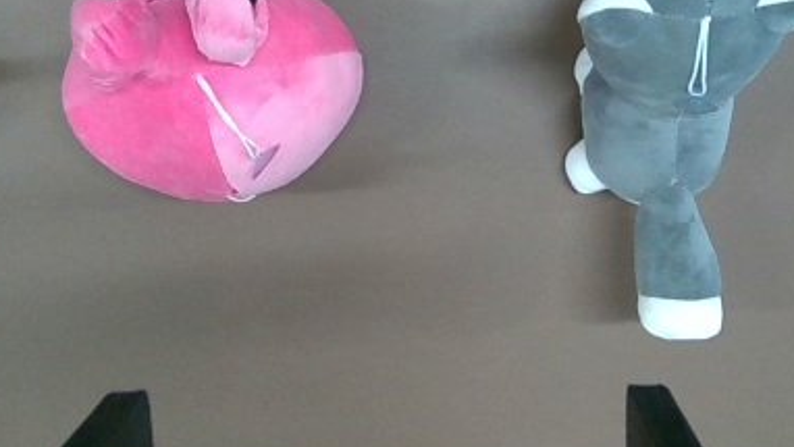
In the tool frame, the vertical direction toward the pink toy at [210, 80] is up.
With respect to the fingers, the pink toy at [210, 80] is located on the left.
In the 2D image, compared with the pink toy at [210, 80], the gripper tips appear lower.
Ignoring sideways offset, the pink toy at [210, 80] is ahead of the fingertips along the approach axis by 300 mm.
